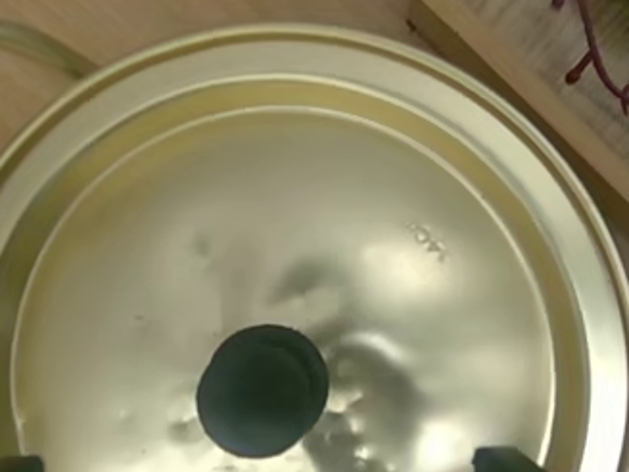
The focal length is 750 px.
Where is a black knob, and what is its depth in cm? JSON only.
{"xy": [265, 392], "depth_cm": 15.0}
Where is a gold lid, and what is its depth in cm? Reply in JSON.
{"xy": [296, 215], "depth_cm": 17.8}
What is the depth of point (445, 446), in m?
0.177
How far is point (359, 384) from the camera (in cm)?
17.5
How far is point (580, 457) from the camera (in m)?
0.175
